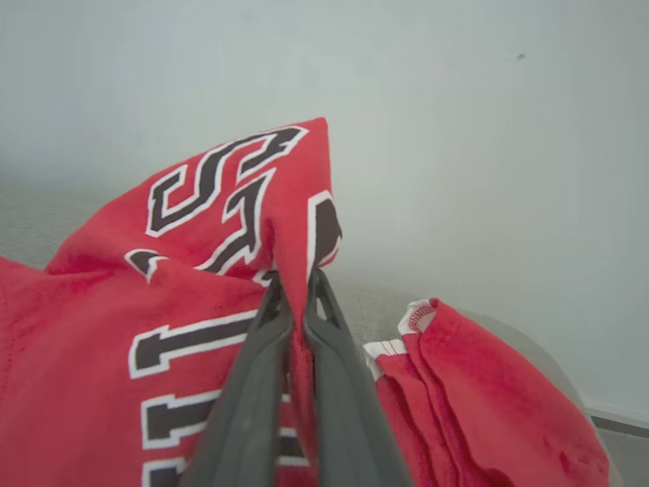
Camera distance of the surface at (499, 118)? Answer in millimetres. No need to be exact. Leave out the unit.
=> 368
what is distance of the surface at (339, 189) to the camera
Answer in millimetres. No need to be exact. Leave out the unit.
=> 426
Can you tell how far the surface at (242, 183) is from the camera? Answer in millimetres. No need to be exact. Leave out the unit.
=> 118
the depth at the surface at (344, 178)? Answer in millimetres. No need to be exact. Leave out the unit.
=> 419
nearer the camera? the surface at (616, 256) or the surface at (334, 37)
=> surface at (334, 37)
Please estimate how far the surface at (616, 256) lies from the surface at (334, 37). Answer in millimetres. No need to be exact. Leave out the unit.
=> 449
